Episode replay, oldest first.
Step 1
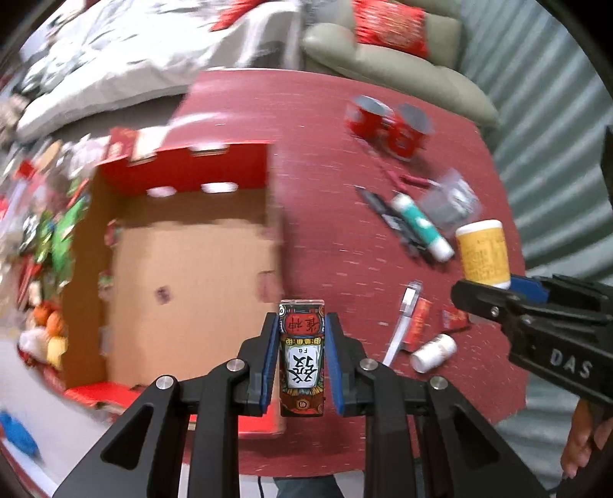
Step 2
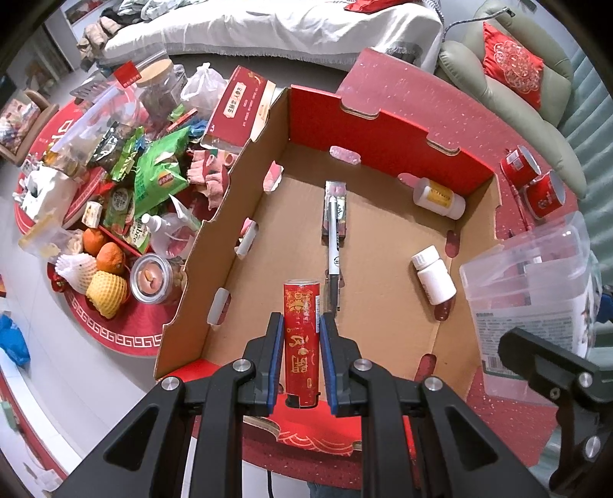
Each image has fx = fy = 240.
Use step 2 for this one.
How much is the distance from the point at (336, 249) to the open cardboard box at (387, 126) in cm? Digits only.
13.7
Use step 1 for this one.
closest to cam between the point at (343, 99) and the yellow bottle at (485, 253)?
yellow bottle at (485, 253)
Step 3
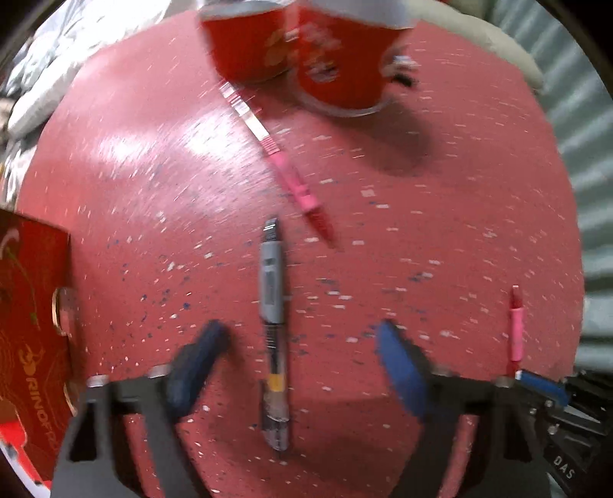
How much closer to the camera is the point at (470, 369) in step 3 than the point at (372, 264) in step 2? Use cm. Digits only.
12.4
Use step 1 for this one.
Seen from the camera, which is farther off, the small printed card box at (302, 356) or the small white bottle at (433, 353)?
small white bottle
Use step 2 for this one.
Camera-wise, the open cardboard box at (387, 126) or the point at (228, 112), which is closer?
open cardboard box at (387, 126)
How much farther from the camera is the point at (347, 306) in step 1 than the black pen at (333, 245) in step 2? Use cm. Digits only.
5.9
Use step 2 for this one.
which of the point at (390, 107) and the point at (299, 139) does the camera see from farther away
point at (390, 107)
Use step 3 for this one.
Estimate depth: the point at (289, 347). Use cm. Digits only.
11.8
